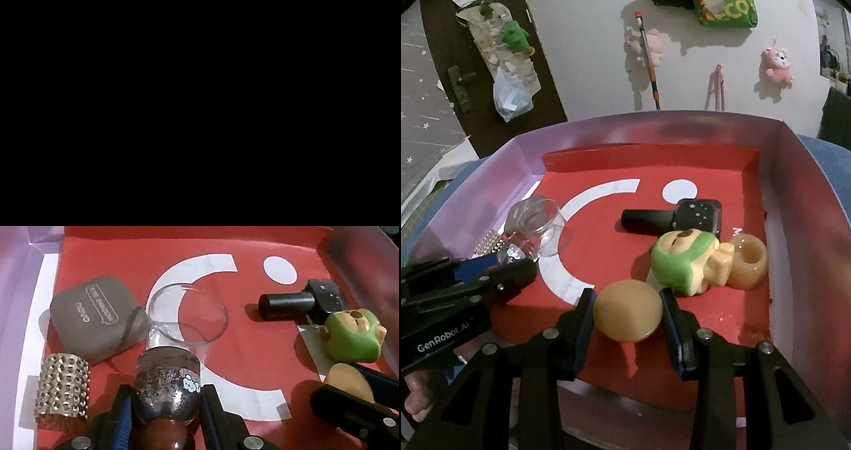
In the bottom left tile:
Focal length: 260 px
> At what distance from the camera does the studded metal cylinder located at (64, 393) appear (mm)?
103mm
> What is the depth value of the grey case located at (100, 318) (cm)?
13.6cm
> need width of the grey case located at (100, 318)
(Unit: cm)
4.7cm
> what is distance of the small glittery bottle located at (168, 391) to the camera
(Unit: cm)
10.4cm
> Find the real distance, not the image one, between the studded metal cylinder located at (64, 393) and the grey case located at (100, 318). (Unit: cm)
4.7cm
